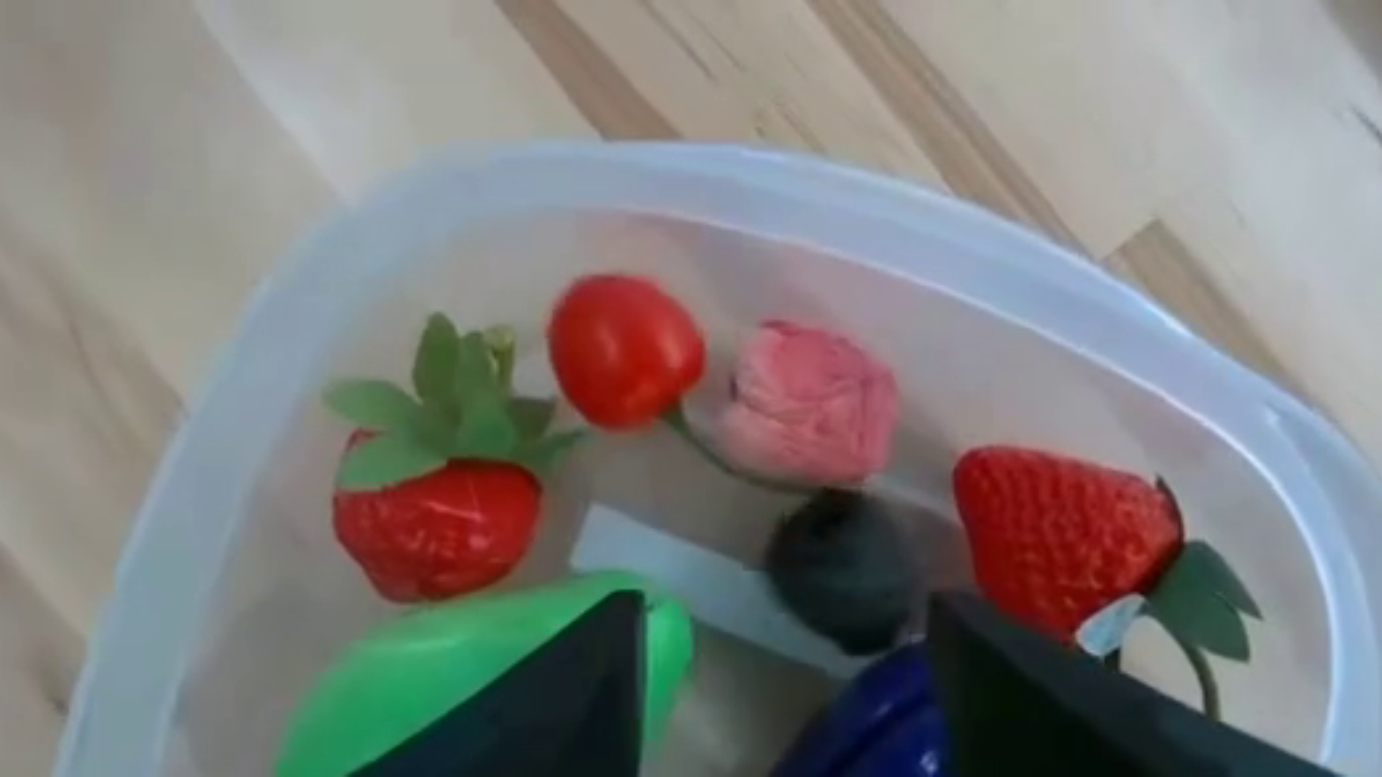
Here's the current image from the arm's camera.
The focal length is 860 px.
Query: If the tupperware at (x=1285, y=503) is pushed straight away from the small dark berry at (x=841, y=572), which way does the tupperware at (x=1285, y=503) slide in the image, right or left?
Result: right
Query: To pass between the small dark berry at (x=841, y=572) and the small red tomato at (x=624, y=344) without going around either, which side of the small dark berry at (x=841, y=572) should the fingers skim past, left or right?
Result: left
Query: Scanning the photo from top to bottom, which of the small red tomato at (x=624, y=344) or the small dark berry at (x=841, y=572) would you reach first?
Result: the small red tomato
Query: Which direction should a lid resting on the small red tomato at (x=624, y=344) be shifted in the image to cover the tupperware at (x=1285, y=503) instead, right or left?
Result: right
